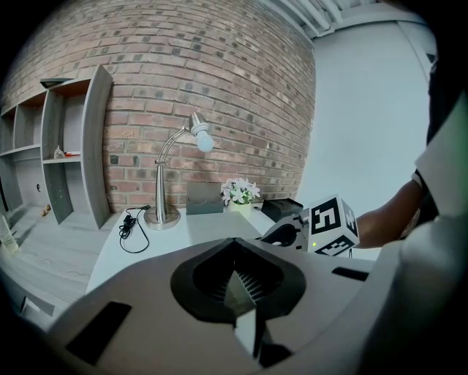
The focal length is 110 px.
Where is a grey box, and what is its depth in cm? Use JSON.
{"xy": [203, 195], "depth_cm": 49.0}
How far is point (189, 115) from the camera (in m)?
0.42
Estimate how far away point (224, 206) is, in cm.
63.9
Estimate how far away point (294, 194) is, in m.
0.99
